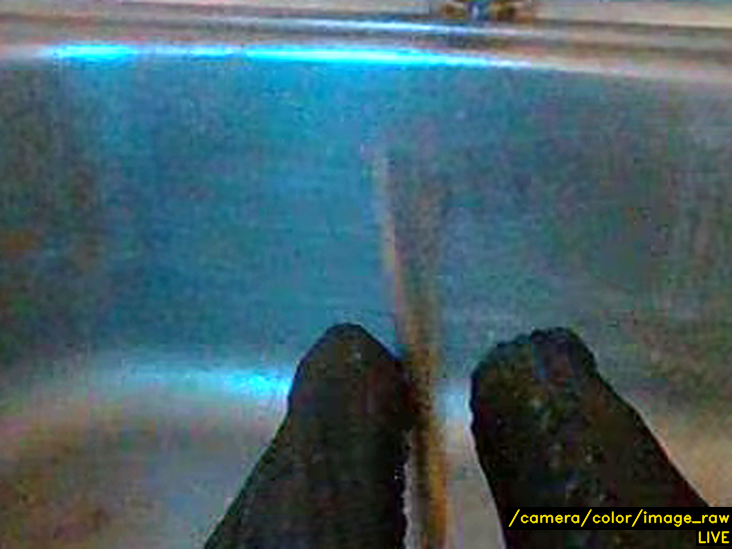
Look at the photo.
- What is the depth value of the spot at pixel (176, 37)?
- 34.5 cm
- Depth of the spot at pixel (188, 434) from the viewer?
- 38.8 cm
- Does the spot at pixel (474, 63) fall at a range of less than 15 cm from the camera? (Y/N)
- N
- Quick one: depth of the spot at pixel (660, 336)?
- 35.5 cm
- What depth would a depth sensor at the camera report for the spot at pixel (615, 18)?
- 35.1 cm
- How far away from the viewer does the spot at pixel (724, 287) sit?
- 33.7 cm
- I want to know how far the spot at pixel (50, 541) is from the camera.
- 34.7 cm
